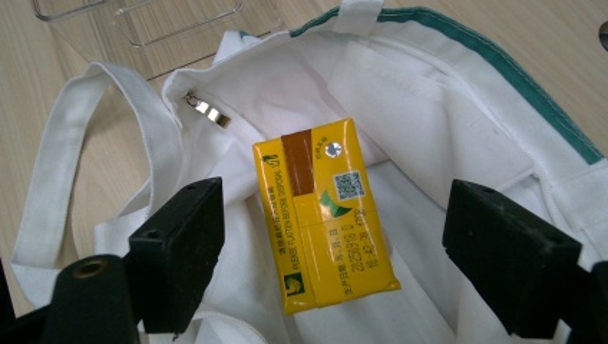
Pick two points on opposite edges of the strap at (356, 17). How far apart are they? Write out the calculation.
Actual size ~ 2.3 cm
Opposite edges: (337, 17), (376, 17)
Size in pixels = 376 - 337 = 39 px
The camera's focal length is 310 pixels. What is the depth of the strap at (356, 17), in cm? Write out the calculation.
Depth = focal length * actual size / size in pixels = 310 * 2.3 / 39 = 18.3 cm
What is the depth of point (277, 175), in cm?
11.6
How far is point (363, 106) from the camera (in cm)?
21.2
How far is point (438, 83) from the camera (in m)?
0.201
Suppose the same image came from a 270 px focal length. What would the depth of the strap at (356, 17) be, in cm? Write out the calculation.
Depth = focal length * actual size / size in pixels = 270 * 2.3 / 39 = 15.9 cm
